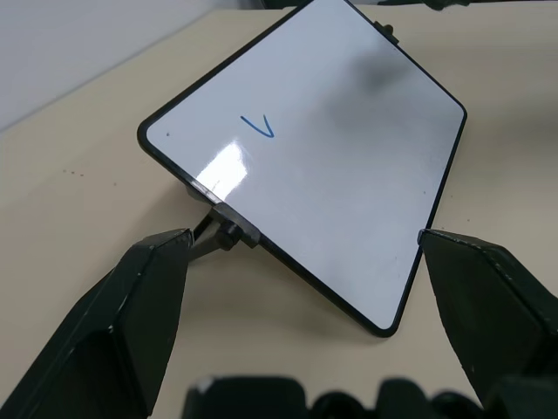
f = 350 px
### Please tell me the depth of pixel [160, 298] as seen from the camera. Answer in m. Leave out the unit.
0.075

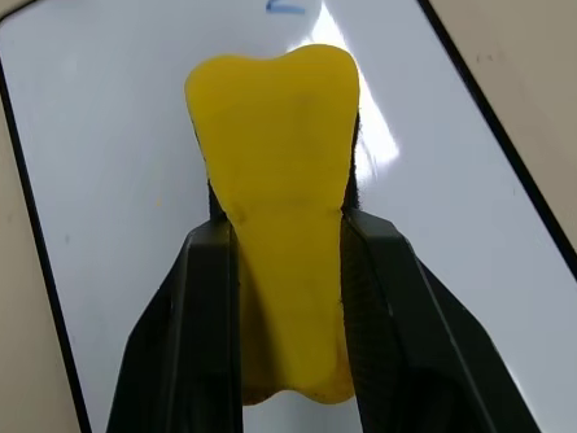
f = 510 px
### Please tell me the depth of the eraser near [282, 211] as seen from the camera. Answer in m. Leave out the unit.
0.094

